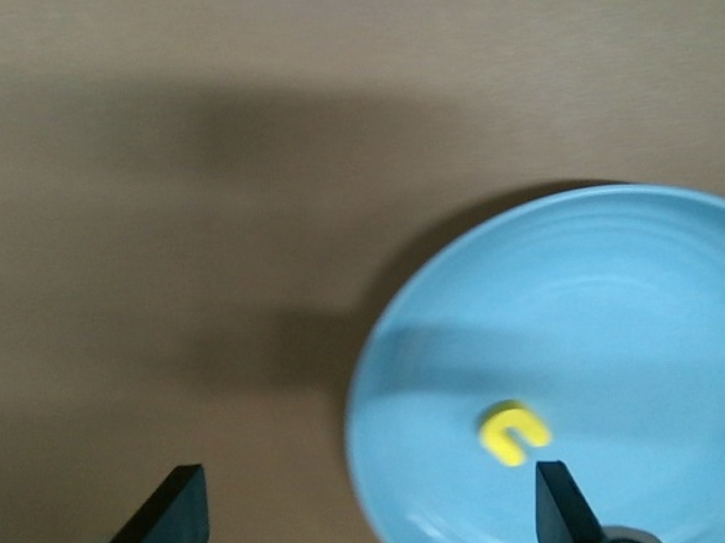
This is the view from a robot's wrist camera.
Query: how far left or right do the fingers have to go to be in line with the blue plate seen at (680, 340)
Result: Right: 12.0 centimeters
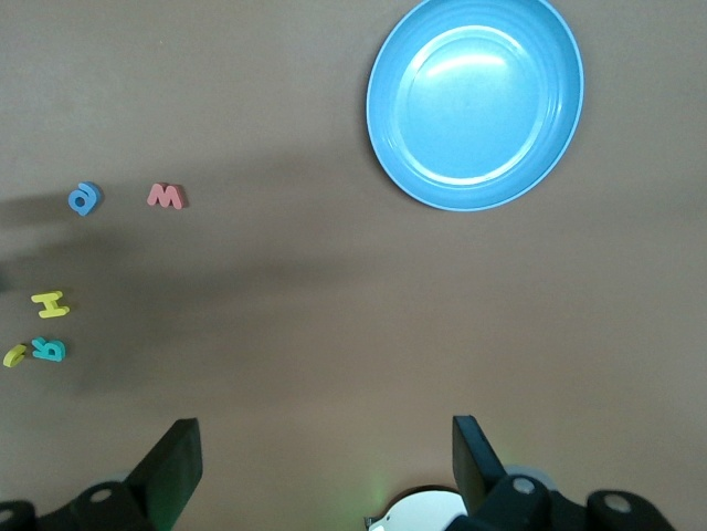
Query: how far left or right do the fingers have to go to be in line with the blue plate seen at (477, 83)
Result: Right: 12.7 centimeters
